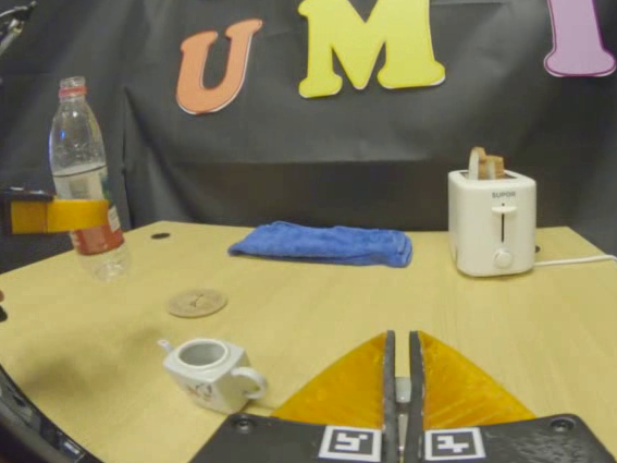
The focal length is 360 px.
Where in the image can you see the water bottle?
(82, 162)

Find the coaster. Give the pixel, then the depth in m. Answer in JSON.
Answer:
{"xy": [196, 303], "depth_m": 0.497}

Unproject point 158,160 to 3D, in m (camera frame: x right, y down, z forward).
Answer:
(-0.525, -0.242, 1.083)

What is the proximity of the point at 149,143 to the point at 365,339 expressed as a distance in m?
1.047

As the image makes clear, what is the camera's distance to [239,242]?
0.742m

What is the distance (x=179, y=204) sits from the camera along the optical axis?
42.61 inches

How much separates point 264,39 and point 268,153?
35.8 centimetres

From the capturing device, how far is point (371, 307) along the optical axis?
454 millimetres

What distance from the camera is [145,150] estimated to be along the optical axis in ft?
3.645

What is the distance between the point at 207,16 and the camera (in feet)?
2.959

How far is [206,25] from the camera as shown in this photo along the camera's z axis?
0.910m

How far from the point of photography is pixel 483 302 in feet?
1.351

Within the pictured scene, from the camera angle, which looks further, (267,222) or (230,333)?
(267,222)

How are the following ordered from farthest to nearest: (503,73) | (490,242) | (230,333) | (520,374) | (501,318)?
(503,73)
(490,242)
(230,333)
(501,318)
(520,374)

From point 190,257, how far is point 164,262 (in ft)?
0.198

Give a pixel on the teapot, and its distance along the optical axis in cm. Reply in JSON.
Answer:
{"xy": [211, 373], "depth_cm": 24.6}

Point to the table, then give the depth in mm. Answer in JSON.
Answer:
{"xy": [579, 348], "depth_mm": 256}

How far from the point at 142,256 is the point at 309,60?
65.7 centimetres

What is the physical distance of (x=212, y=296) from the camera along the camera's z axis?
517mm

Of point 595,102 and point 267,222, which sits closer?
point 595,102

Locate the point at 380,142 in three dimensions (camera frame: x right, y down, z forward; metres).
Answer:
(0.153, -0.220, 0.719)
